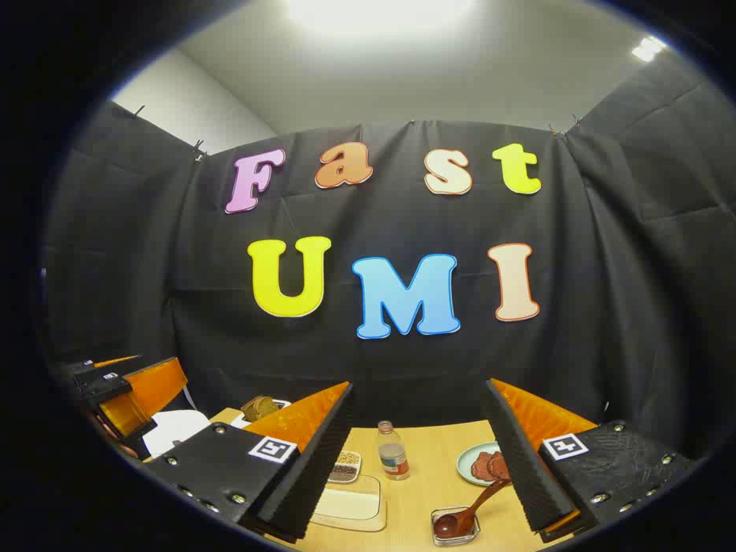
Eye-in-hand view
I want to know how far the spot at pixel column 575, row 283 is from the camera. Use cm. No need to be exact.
The camera sees the spot at pixel column 575, row 283 at a depth of 72 centimetres.
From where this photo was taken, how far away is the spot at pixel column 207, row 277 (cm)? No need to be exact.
From the lens, the spot at pixel column 207, row 277 is about 89 centimetres away.
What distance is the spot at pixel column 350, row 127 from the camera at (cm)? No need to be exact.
The z-distance from the camera to the spot at pixel column 350, row 127 is 102 centimetres.
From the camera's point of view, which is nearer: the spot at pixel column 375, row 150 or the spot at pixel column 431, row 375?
Of the spot at pixel column 375, row 150 and the spot at pixel column 431, row 375, the camera is closer to the spot at pixel column 431, row 375.
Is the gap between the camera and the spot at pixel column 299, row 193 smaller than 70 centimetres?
No.
